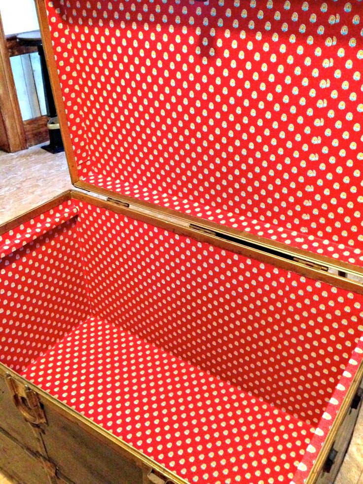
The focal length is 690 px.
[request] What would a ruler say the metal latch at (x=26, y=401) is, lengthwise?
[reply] 0.11 m
